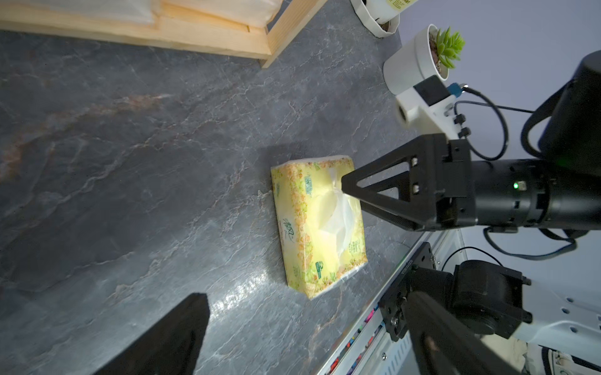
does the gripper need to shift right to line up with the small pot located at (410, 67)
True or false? True.
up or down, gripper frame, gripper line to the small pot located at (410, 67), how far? Up 94 mm.
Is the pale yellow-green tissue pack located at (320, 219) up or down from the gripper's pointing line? Down.
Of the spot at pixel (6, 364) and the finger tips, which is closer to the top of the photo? The finger tips.
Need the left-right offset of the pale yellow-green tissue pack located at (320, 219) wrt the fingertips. Right 17 mm.
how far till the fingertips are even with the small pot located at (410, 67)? 351 mm.
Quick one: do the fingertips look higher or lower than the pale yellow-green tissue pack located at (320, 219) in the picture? Lower.
